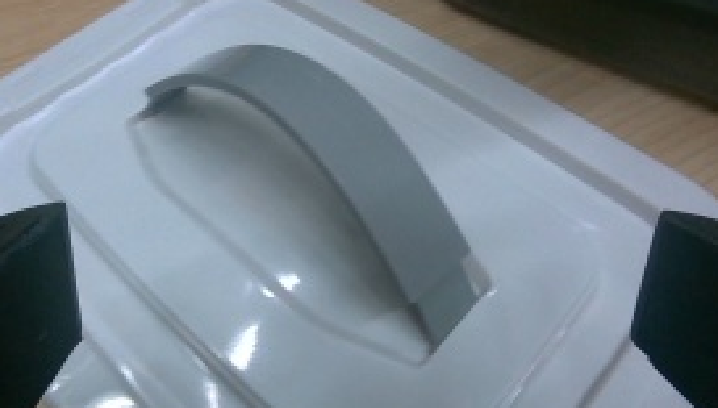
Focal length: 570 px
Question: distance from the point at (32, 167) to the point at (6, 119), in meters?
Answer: 0.024m

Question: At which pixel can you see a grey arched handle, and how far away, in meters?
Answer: (337, 156), 0.142m

